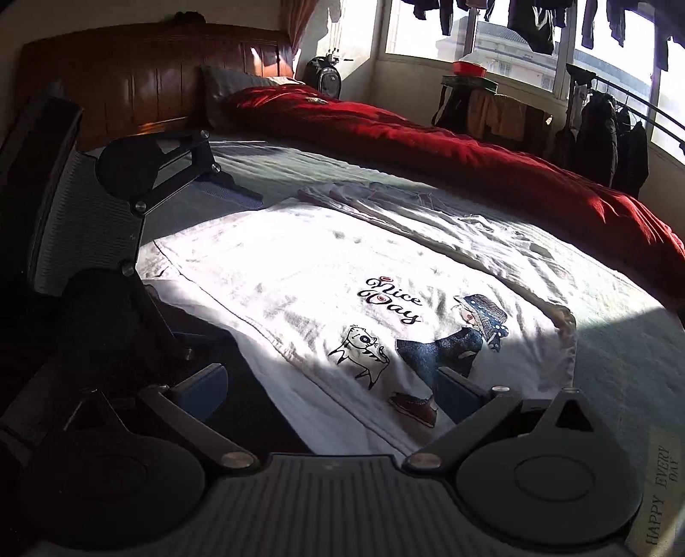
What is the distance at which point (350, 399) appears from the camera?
0.719ft

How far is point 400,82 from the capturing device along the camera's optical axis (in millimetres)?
2194

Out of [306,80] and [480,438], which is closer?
[480,438]

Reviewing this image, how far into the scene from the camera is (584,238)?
58.8 cm

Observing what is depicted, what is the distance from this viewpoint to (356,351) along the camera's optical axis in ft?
0.834

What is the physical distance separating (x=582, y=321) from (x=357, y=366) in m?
0.320

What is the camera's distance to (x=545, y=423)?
2.40 inches

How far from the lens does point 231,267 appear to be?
33.3 cm

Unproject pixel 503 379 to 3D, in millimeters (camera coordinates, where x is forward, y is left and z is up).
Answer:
(240, -147, -73)

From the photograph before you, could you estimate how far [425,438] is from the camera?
197 mm

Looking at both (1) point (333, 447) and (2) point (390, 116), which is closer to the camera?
(1) point (333, 447)

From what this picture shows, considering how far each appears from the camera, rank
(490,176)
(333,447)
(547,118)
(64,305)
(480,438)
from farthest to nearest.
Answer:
(547,118) > (490,176) > (333,447) > (64,305) > (480,438)

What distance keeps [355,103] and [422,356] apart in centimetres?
127.4

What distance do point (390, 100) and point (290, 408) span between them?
9.125ft

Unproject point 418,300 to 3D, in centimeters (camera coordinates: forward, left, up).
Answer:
(31.3, -8.6, -0.5)

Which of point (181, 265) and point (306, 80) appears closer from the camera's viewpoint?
point (181, 265)

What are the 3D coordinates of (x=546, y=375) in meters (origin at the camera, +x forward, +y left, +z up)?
(0.245, -0.203, -0.076)

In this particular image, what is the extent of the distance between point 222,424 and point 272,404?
0.123 feet

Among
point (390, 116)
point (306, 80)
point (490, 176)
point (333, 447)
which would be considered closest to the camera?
point (333, 447)

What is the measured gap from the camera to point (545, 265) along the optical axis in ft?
1.361

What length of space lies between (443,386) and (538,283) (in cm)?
33.7

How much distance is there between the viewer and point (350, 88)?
2184 millimetres

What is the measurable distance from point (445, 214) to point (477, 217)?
0.073m
